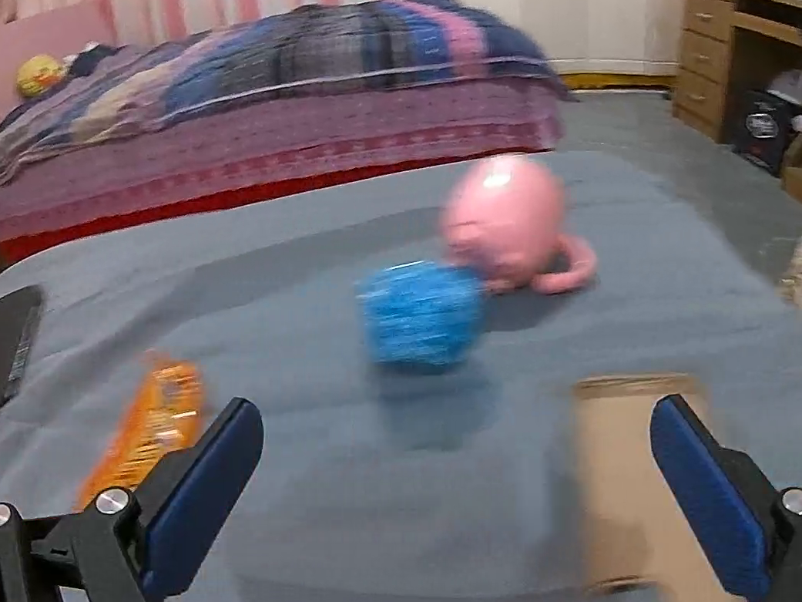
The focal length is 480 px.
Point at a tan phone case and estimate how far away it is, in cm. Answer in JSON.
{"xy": [647, 504], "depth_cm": 18.6}
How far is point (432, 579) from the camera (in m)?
0.17
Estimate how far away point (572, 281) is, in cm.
30.9
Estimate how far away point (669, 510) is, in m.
0.18
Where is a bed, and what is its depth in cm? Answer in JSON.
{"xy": [253, 109], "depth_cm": 104.1}
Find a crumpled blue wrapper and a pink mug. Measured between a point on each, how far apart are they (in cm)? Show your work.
Crumpled blue wrapper: at (420, 322), depth ≈ 24.1 cm
Pink mug: at (508, 226), depth ≈ 28.8 cm
Gap across the image ≈ 7.3 cm
Depth gap = 28.8 − 24.1 = 4.7 cm
Straight-line distance = √(gap across the image² + depth gap²) = √(7.3² + 4.7²) = 8.7 cm
